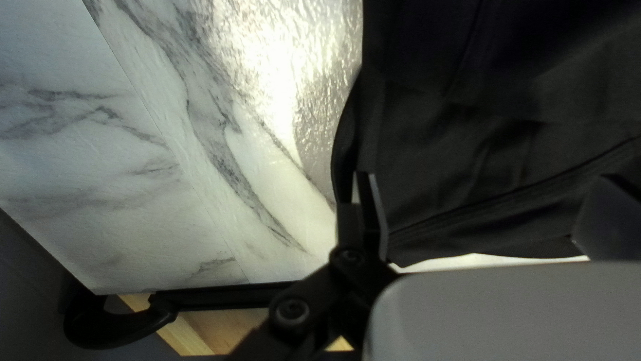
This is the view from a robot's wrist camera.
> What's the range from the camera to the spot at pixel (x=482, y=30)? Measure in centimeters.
I'd estimate 15.8 cm.
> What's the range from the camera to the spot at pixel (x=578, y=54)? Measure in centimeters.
I'd estimate 15.8 cm.
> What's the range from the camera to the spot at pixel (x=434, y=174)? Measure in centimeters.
I'd estimate 20.1 cm.
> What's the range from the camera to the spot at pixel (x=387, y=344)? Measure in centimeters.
I'd estimate 6.5 cm.
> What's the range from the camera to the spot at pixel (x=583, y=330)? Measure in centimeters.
I'd estimate 6.3 cm.
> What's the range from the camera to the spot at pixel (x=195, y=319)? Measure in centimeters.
I'd estimate 39.9 cm.
